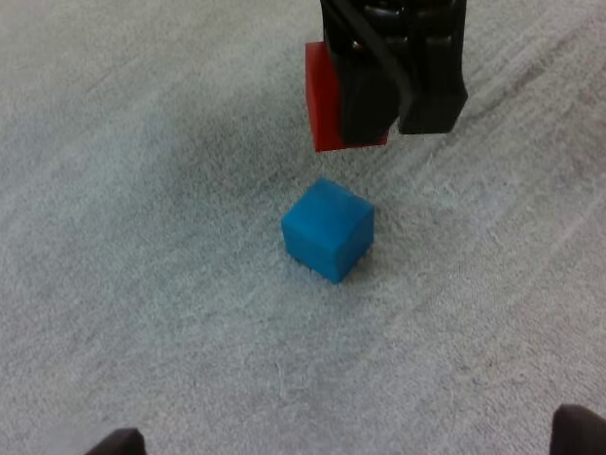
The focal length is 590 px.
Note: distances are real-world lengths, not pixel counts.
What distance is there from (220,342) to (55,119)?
0.757 feet

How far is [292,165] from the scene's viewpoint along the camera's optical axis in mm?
429

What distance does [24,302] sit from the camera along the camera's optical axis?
1.303 feet

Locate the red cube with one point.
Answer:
(322, 101)

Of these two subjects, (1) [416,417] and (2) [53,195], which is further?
(2) [53,195]

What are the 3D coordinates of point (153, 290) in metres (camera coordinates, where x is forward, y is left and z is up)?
(0.393, 0.099, -0.042)

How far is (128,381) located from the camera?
364 mm

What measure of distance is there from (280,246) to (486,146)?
0.511 ft

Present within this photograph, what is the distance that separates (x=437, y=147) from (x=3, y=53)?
0.385 meters

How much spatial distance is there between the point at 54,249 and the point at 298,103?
0.668 ft

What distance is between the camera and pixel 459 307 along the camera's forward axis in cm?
35.3

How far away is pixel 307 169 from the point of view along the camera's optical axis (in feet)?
1.395

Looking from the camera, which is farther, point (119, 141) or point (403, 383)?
point (119, 141)

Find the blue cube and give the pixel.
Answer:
(327,229)

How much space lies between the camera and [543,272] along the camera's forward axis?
354mm

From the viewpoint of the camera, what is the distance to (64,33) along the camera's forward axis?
20.81 inches

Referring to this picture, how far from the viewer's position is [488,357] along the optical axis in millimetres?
337

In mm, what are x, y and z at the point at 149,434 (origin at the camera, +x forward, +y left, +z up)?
(347, 89, -120)

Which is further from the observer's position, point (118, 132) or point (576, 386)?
point (118, 132)
